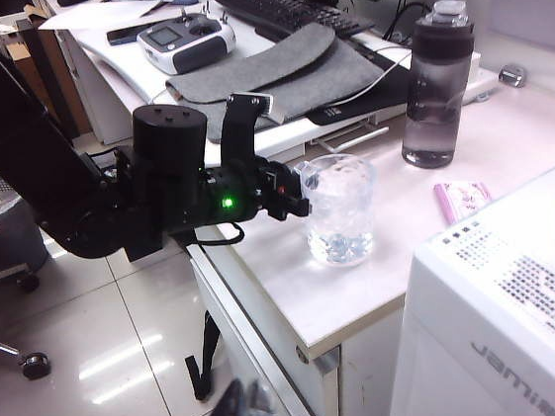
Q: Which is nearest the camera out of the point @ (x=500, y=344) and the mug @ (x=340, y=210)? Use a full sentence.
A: Comparing how far the point @ (x=500, y=344) and the mug @ (x=340, y=210) are from the camera, the nearer is the point @ (x=500, y=344).
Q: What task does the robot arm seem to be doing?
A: Gripping a clear cup
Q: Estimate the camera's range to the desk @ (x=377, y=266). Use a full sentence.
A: From the viewpoint of this photo, the desk @ (x=377, y=266) is 48.2 centimetres away.
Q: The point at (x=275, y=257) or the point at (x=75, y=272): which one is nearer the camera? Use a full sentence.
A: Comparing how far the point at (x=275, y=257) and the point at (x=75, y=272) are from the camera, the nearer is the point at (x=275, y=257).
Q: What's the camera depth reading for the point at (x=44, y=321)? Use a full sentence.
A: The picture puts the point at (x=44, y=321) at a depth of 143.6 centimetres.
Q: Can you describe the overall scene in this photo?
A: A black robot arm with a small green light reaches toward a clear cup on a pale desk. A dark translucent bottle, a small pink packet and a white machine are nearby, with a keyboard and a grey controller with a screen further back. The floor below is covered in shiny light tiles.
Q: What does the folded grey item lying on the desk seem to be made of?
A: Felt or thick fabric
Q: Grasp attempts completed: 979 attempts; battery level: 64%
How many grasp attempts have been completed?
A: 979 grasp attempts have been completed.
